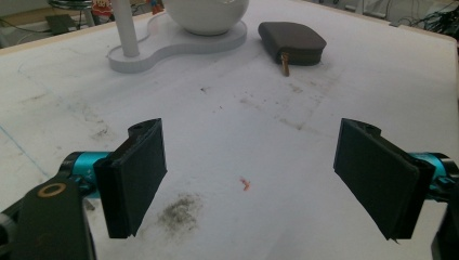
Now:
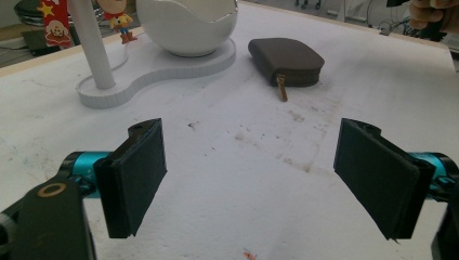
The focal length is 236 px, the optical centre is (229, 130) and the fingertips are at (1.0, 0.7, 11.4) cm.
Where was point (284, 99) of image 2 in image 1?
[287, 75]
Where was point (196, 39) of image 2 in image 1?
[211, 18]
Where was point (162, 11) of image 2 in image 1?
out of view
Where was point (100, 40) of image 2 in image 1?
[130, 17]
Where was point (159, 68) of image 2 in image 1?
[178, 43]
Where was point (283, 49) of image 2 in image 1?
[289, 31]
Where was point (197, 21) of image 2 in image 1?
[213, 1]
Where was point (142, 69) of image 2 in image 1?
[163, 43]
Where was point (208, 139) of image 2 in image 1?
[217, 100]
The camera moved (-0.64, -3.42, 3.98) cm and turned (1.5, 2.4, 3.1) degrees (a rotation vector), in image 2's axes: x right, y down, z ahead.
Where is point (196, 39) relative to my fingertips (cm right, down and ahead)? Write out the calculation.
Match in image 1: (211, 18)
Lens distortion: small
With the camera's turn undone = (211, 18) rotated by (-1.5, -2.4, -3.1) degrees = (195, 26)
Disparity in y = 26 - 39 = -13 px
Pixels from centre = 26 - 130 = -104 px
Depth = (focal length · move down - pixels from centre · move ahead) / disparity = (236 · (-3.42) - (-104) · 3.98) / (-13) = (-807.12 - (-413.92)) / (-13) = -393.2 / (-13) = 30.2 cm
Right of the camera = (x - centre x) · depth / focal length = (196 - 229) · 30.2 / 236 = -4.2 cm
Down from the camera = (y - centre y) · depth / focal length = (39 - 130) · 30.2 / 236 = -11.6 cm
From the fingertips = (right, down, depth) - fingertips = (-4.2, -11.6, 30.2) - (1.0, 0.7, 11.4) = (-5.2, -12.3, 18.8) cm
Would the fingertips close on that exact spot? no
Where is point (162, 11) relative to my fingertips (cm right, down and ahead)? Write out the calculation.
Match in image 1: out of view, so can't triangulate
Estimated depth ≈ 27.1 cm
Right of the camera = (x - centre x) · depth / focal length = (162 - 229) · 27.1 / 236 = -7.7 cm
Down from the camera = (y - centre y) · depth / focal length = (11 - 130) · 27.1 / 236 = -13.7 cm
From the fingertips = (right, down, depth) - fingertips = (-7.7, -13.7, 27.1) - (1.0, 0.7, 11.4) = (-8.7, -14.4, 15.7) cm
Would the fingertips close on that exact spot? no
